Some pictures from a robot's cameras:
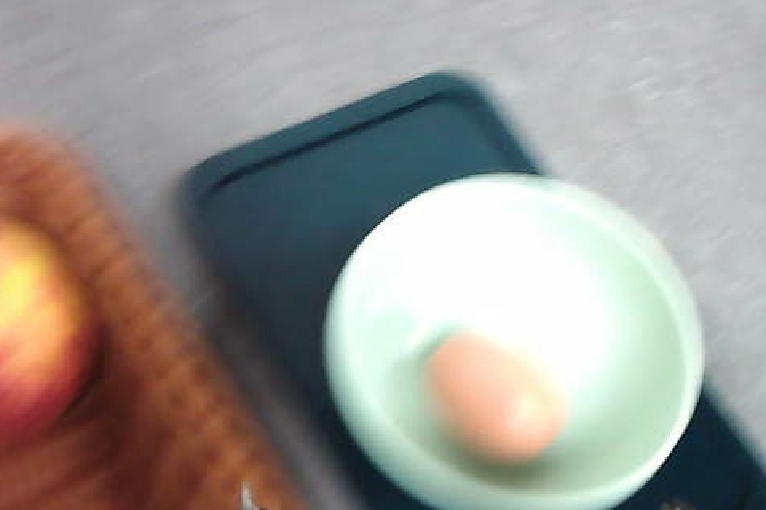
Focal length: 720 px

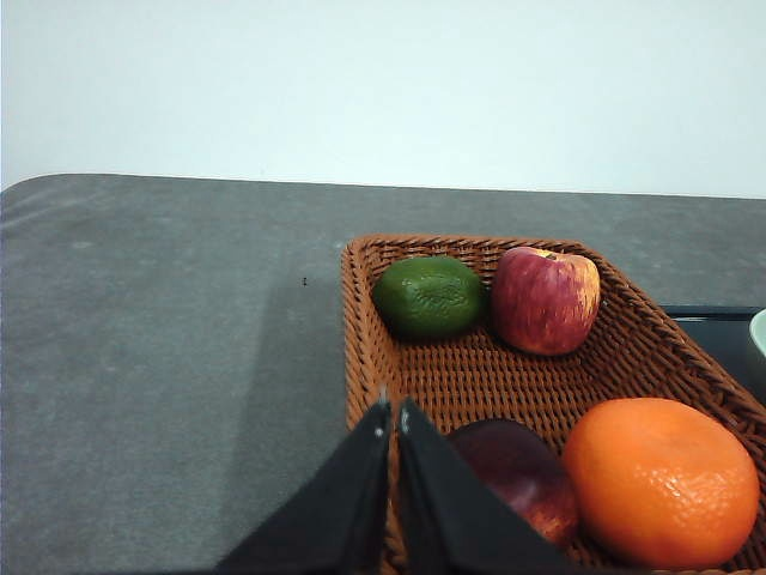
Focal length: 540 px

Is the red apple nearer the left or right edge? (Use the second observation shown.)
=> Right
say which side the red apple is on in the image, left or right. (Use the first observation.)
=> Left
